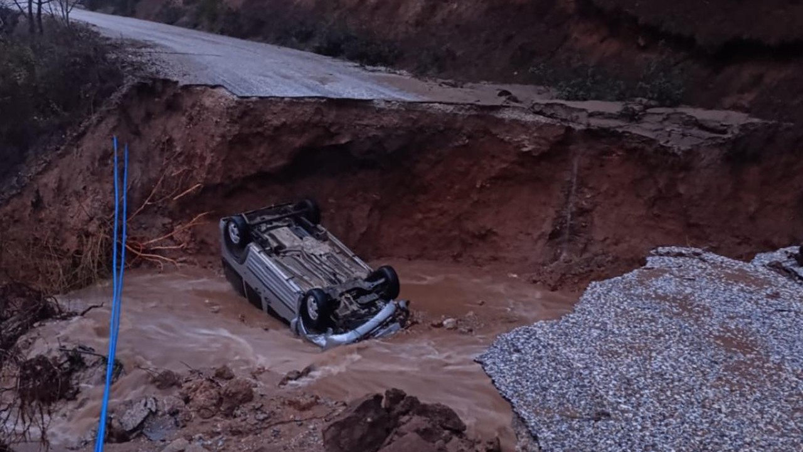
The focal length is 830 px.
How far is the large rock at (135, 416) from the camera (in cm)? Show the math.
Endpoints: (121, 427), (155, 398)
Real size: about 37.3 cm
Size in pixels = sqrt((155 - 121)^2 + (427 - 398)^2) = 45 px
Depth = focal length * real size / size in pixels = 830 * 37.3 / 45 = 688.0 cm
